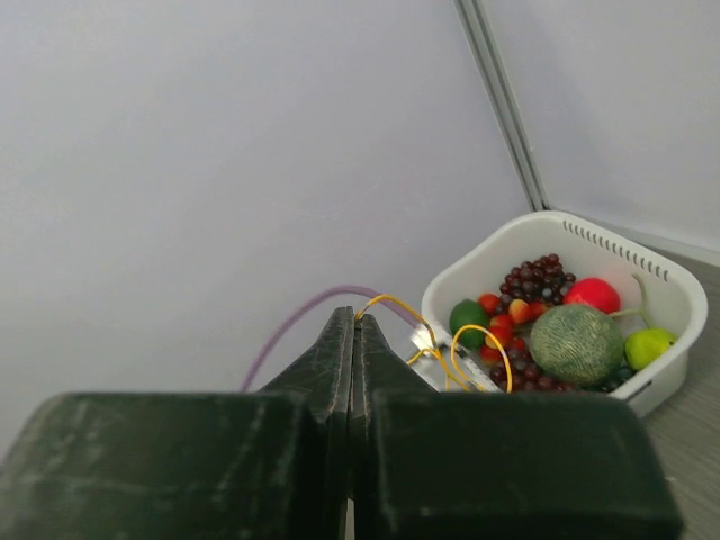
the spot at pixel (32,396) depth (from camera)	62.5 centimeters.
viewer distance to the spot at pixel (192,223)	65.1 centimeters.
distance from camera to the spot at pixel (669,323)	58.7 centimeters.
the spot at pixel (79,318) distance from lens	62.1 centimeters.
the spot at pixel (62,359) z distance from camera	62.7 centimeters.
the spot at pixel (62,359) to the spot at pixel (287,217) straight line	38.8 centimeters.
